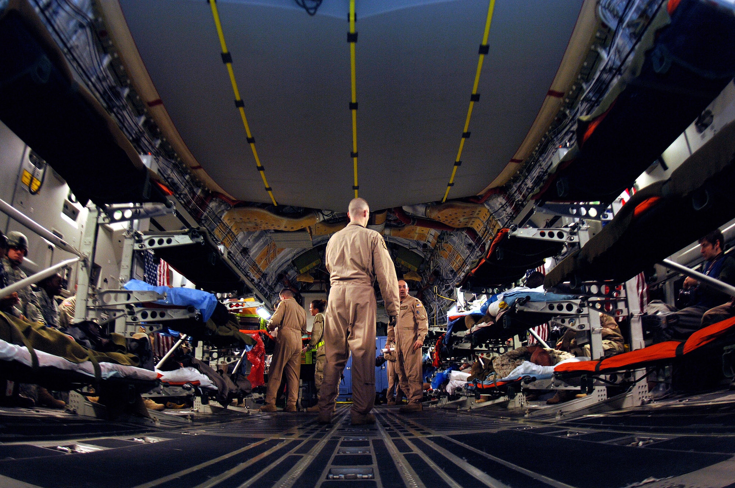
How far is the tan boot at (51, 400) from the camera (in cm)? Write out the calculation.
Edge pixels: (37, 388), (65, 407)
Real size ≈ 29.3 cm
Apparent size = √((65 - 37)² + (407 - 388)²) = 34 px
Focal length ≈ 440 px
Depth = focal length × real size / apparent size = 440 × 29.3 / 34 = 379.2 cm
